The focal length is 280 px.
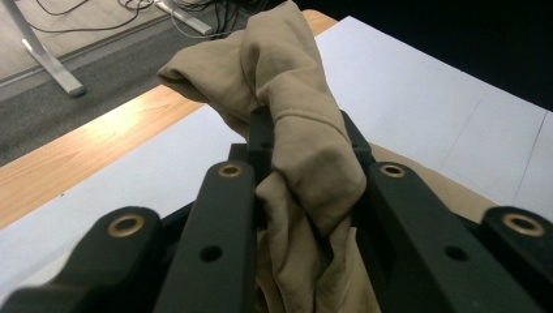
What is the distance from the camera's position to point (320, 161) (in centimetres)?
7.8

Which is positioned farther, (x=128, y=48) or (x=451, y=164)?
(x=128, y=48)

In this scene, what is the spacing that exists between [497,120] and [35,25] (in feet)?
6.98

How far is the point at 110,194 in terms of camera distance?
0.30 m

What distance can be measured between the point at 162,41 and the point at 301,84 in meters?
1.78

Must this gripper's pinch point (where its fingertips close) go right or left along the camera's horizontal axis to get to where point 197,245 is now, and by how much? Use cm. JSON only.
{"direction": "left", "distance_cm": 2.0}

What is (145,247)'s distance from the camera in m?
0.06

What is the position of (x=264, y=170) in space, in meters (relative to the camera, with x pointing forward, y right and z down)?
(0.092, -0.004, 0.004)

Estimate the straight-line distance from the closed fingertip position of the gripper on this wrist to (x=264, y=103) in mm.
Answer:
18

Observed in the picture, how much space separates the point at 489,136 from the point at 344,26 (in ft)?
1.09

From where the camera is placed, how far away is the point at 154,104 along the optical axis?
418mm

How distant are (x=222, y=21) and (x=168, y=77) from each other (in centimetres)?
186.3

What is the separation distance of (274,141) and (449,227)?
0.178 feet

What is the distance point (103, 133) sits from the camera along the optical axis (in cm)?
37.9

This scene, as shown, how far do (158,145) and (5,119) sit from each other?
4.168ft

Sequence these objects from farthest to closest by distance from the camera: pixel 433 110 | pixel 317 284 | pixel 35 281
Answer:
pixel 433 110
pixel 35 281
pixel 317 284

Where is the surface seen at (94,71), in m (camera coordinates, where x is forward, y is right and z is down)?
(1.403, -0.909, -0.428)

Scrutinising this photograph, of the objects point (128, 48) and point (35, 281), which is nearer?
point (35, 281)

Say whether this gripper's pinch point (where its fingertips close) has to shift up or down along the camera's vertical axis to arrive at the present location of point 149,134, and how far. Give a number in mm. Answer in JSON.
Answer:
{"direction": "up", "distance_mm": 25}

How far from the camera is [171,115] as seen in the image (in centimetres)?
40.9

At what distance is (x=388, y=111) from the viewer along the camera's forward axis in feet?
1.42

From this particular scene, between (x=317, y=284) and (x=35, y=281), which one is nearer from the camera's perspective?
(x=317, y=284)

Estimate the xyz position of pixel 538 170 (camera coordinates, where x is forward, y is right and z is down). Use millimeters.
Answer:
(391, 363, 19)

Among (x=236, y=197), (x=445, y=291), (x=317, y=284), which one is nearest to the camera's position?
(x=445, y=291)

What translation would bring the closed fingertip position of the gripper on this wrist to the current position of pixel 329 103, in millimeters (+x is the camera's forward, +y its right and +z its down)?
(-16, 12, -13)

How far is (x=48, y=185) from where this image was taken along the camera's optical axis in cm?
32.7

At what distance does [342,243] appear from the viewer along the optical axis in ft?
0.28
